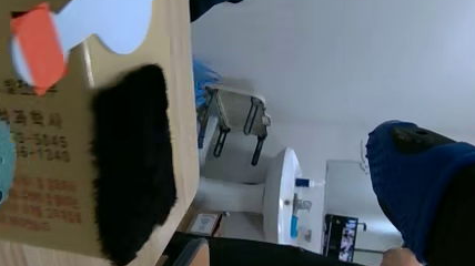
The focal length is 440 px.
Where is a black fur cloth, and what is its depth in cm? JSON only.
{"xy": [135, 185], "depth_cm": 22.7}
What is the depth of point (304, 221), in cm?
250.5
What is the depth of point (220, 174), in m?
2.74
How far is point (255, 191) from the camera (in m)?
2.46
